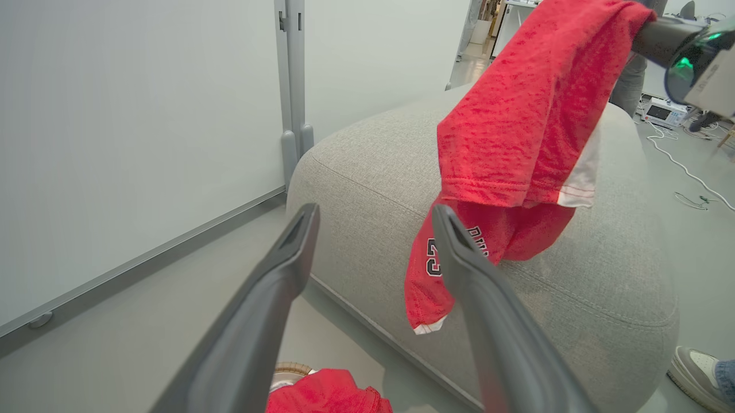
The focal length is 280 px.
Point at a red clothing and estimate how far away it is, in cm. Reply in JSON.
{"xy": [517, 139], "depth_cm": 20.5}
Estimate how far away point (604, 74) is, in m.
0.187
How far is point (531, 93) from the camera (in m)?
0.197
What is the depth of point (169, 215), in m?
0.563
